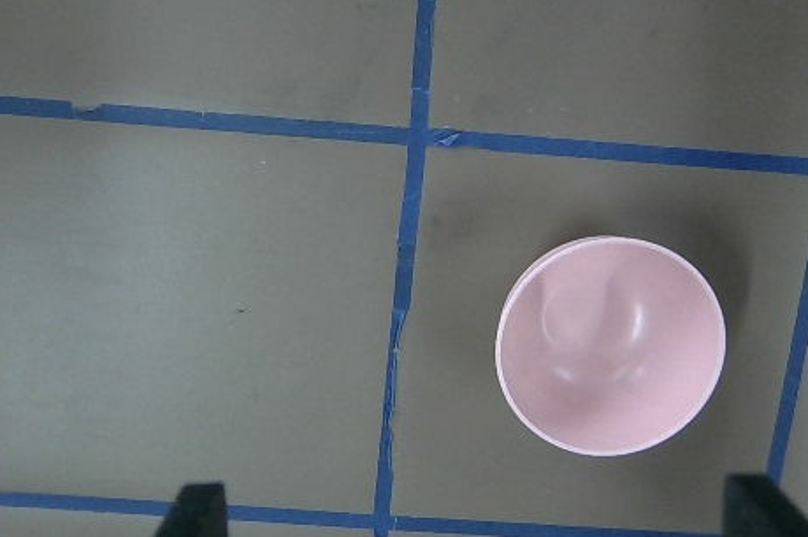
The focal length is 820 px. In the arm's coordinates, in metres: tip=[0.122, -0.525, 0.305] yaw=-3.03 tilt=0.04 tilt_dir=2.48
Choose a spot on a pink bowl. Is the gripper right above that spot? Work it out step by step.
Pink bowl: at (610, 341)
Spot straight below the gripper: (418, 235)
Offset right in the image ~ 0.109 m
Offset up in the image ~ -0.066 m
Image right, in the arm's axes = (cos(yaw), sin(yaw)) = (cos(-3.03), sin(-3.03)) = (-0.994, -0.111)
Image up, in the arm's axes = (-sin(yaw), cos(yaw)) = (0.111, -0.994)
Move = offset right * image right + offset up * image up = 0.109 * (-0.994, -0.111) + (-0.066) * (0.111, -0.994) = (-0.116, 0.054) m
Target = tip + move = (0.122, -0.525) + (-0.116, 0.054) = (0.006, -0.471) m
Distance to move = sqrt((-0.116)**2 + 0.054**2) = 0.128 m
Lined up (within 0.02 m)? 0.128 >= 0.02, so no
